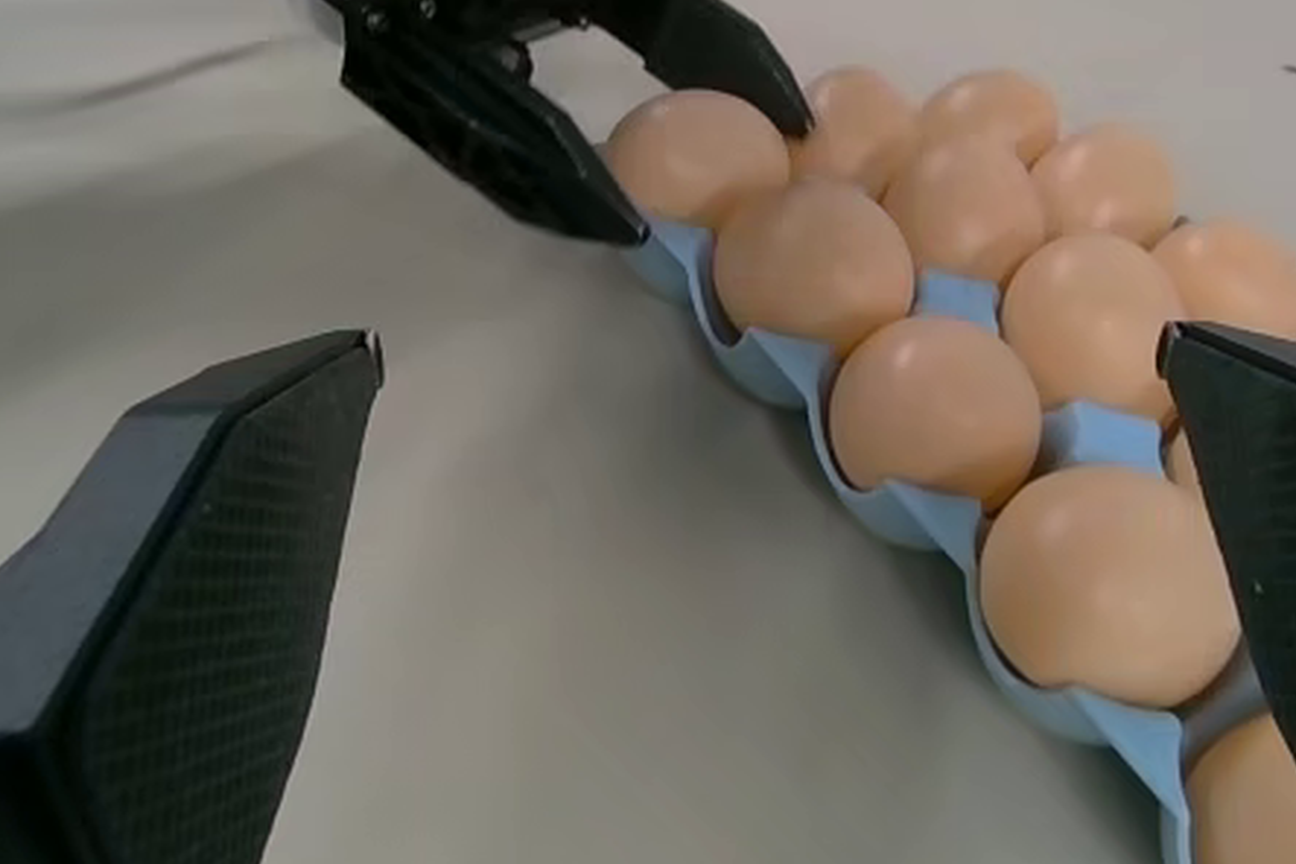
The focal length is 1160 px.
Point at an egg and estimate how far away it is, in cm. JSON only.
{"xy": [1101, 588], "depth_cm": 17.9}
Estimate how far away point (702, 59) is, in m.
0.302
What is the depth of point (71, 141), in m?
0.315
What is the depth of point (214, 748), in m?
0.069
